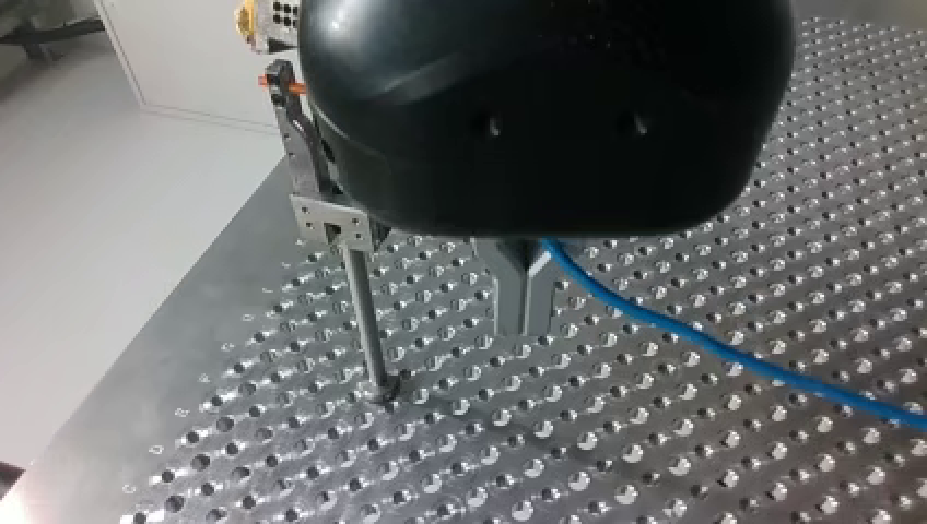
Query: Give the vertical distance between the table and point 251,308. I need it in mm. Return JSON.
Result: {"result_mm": 0}
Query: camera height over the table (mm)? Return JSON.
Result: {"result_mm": 272}
